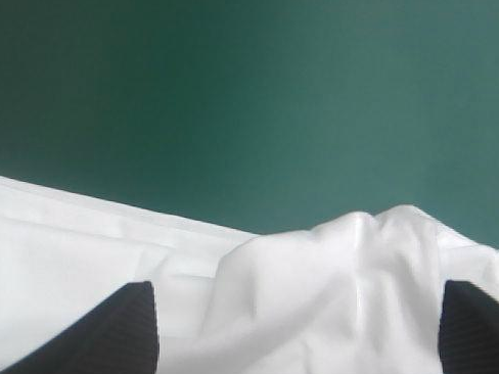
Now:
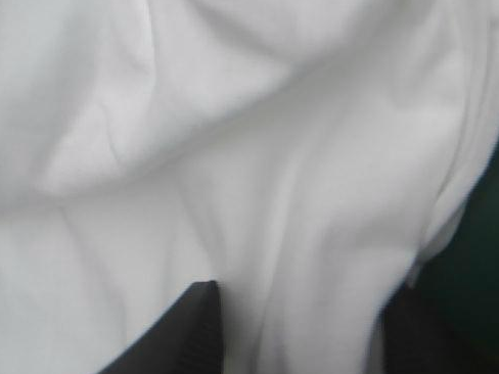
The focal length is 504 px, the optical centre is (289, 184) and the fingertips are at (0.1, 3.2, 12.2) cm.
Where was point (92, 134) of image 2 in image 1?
[289, 361]
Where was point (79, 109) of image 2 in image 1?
[284, 342]
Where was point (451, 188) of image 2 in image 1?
out of view
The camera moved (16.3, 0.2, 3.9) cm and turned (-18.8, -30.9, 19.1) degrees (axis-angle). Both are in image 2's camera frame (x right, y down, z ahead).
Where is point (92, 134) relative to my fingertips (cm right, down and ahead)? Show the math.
In image 1: (289, 361)
Lens distortion: small
Without the rotation = (289, 361) rotated by (18.8, 30.9, -19.1) degrees = (619, 143)
Shift in x = 619 - 92 = 527 px
Pixels from centre = 619 - 289 = 330 px
Depth = (focal length · move right - pixels from centre · move ahead) / shift = (504 · 16.3 - 330 · 3.9) / 527 = (8215.2 - 1287) / 527 = 6928.2 / 527 = 13.1 cm
Right of the camera = (x - centre x) · depth / focal length = (92 - 289) · 13.1 / 504 = -5.1 cm
Down from the camera = (y - centre y) · depth / focal length = (134 - 184) · 13.1 / 504 = -1.3 cm
Offset = (right, down, depth) - fingertips = (-5.1, -1.3, 13.1) - (0.1, 3.2, 12.2) = (-5.2, -4.5, 0.9) cm
Between the fingers? no
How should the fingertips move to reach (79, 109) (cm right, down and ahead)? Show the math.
In image 1: (284, 342)
Lens distortion: small
Without the rotation = (284, 342) rotated by (18.8, 30.9, -19.1) degrees = (607, 124)
Shift in x = 607 - 79 = 528 px
Pixels from centre = 607 - 289 = 318 px
Depth = (focal length · move right - pixels from centre · move ahead) / shift = (504 · 16.3 - 318 · 3.9) / 528 = (8215.2 - 1240.2) / 528 = 6975 / 528 = 13.2 cm
Right of the camera = (x - centre x) · depth / focal length = (79 - 289) · 13.2 / 504 = -5.5 cm
Down from the camera = (y - centre y) · depth / focal length = (109 - 184) · 13.2 / 504 = -2.0 cm
Offset = (right, down, depth) - fingertips = (-5.5, -2.0, 13.2) - (0.1, 3.2, 12.2) = (-5.6, -5.2, 1.0) cm
Between the fingers? no
